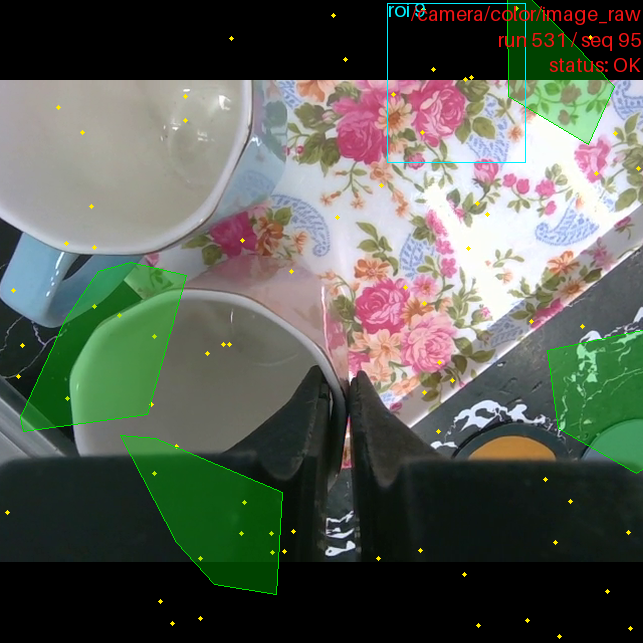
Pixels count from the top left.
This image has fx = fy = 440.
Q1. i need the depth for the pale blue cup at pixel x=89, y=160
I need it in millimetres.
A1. The camera is 149 millimeters from the pale blue cup at pixel x=89, y=160.

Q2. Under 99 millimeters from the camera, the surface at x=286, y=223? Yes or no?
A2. no

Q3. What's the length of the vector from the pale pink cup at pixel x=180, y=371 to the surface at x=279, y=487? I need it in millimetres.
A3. About 139 millimeters apart.

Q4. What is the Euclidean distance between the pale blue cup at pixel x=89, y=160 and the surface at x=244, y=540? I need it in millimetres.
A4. Looks like 152 millimeters.

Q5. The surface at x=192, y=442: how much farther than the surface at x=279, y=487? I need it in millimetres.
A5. Estimated 118 millimeters.

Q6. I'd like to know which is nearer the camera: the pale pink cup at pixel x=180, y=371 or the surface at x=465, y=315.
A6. the pale pink cup at pixel x=180, y=371

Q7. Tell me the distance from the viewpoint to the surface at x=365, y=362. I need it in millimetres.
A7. Maybe 241 millimeters.

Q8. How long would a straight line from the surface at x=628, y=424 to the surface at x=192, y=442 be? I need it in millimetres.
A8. About 243 millimeters.

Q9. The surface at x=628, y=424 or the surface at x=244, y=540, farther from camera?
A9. The surface at x=628, y=424, by depth.

